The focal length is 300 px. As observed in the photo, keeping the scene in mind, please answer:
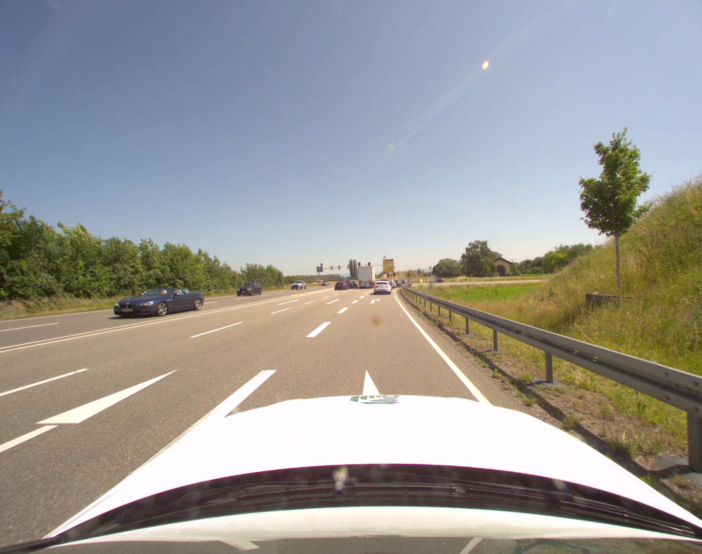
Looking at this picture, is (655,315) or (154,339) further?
(154,339)

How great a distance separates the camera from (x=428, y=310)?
45.8ft

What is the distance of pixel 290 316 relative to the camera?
13551mm

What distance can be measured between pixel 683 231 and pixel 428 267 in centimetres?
5926

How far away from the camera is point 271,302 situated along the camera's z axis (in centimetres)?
2294

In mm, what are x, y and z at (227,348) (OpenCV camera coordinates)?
(-2843, 1643, 7185)

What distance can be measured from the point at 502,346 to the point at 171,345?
25.9ft

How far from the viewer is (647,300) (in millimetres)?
7134

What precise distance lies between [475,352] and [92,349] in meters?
8.83

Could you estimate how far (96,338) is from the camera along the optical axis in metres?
9.03

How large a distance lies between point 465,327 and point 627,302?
4.12 metres

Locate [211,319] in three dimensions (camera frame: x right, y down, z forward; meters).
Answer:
(-5.87, 1.78, 13.17)

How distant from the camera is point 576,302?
9.26 metres

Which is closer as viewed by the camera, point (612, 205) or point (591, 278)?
point (612, 205)

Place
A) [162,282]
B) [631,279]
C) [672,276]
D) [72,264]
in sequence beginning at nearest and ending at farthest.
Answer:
[672,276] → [631,279] → [72,264] → [162,282]

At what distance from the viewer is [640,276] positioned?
8.89m

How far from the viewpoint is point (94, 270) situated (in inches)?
934

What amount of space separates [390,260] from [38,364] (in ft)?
229

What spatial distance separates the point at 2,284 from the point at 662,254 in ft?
104

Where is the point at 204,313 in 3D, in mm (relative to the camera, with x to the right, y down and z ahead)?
(-7486, 1841, 15930)

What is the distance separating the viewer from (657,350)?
4.62 metres

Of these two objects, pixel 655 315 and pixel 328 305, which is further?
pixel 328 305

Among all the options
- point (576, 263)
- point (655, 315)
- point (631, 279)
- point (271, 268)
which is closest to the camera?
point (655, 315)
